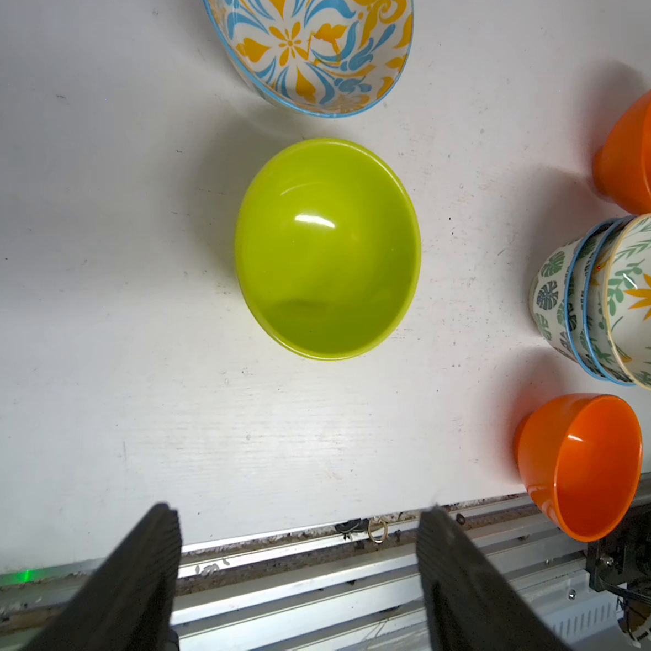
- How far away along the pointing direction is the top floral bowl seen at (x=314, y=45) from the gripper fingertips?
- roughly 22.8 cm
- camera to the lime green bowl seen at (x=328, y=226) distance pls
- roughly 24.2 cm
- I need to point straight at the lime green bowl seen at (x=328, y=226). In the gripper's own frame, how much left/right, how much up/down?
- right: 1.7 cm, then up: 2.6 cm
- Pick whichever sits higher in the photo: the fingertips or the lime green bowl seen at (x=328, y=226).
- the lime green bowl seen at (x=328, y=226)
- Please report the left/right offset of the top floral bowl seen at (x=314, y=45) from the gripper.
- right: 0.7 cm
